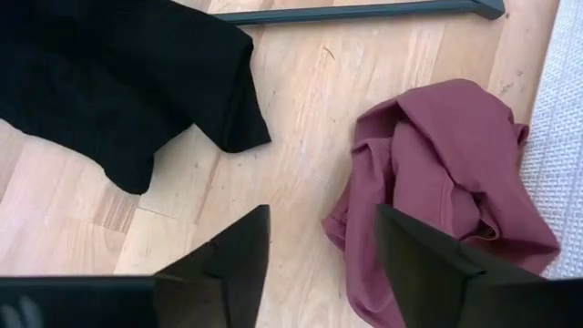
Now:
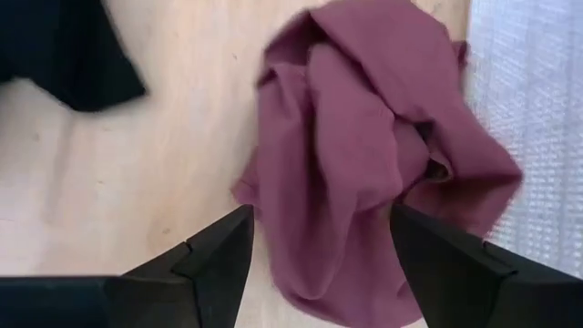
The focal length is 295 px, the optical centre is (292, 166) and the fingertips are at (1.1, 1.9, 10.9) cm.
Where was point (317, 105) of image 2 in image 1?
[396, 172]
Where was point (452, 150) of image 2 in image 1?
[500, 217]
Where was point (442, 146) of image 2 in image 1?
[492, 212]
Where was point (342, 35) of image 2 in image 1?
[419, 119]
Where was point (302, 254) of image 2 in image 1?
[372, 277]
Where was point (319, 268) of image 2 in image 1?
[383, 289]
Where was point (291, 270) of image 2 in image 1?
[362, 288]
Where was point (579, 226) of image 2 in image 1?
out of view
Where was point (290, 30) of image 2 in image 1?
[380, 110]
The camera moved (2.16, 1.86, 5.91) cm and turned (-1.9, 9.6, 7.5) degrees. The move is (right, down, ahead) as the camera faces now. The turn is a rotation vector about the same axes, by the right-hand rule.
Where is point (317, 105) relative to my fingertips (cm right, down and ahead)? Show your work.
Match in image 1: (396, 172)
Lens distortion: small
Without the rotation = (396, 172) rotated by (1.9, -9.6, -7.5) degrees = (343, 152)
Parallax in y = 152 − 105 = 47 px
Pixels from centre = 152 − 166 = -14 px
Depth = (focal length × move down − pixels from centre × move ahead) ÷ parallax = (295 × 1.86 − (-14) × 5.91) ÷ 47 = (548.7 − (-82.74)) ÷ 47 = 631.44 ÷ 47 = 13.4 cm
Right of the camera = (x − centre x) × depth ÷ focal length = (317 − 292) × 13.4 ÷ 295 = 1.1 cm
Down from the camera = (y − centre y) × depth ÷ focal length = (105 − 166) × 13.4 ÷ 295 = -2.8 cm
Offset = (right, down, depth) − fingertips = (1.1, -2.8, 13.4) − (1.1, 1.9, 10.9) = (0.0, -4.7, 2.5) cm
Between the fingers? no
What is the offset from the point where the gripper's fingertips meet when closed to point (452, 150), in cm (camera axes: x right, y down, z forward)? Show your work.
Match in image 1: (500, 217)
Lens distortion: small
Without the rotation = (500, 217) rotated by (1.9, -9.6, -7.5) degrees = (436, 181)
Parallax in y = 181 − 150 = 31 px
Pixels from centre = 181 − 166 = 15 px
Depth = (focal length × move down − pixels from centre × move ahead) ÷ parallax = (295 × 1.86 − 15 × 5.91) ÷ 31 = (548.7 − 88.65) ÷ 31 = 460.05 ÷ 31 = 14.8 cm
Right of the camera = (x − centre x) × depth ÷ focal length = (452 − 292) × 14.8 ÷ 295 = 8.0 cm
Down from the camera = (y − centre y) × depth ÷ focal length = (150 − 166) × 14.8 ÷ 295 = -0.8 cm
Offset = (right, down, depth) − fingertips = (8.0, -0.8, 14.8) − (1.1, 1.9, 10.9) = (6.9, -2.7, 3.9) cm
Between the fingers? no
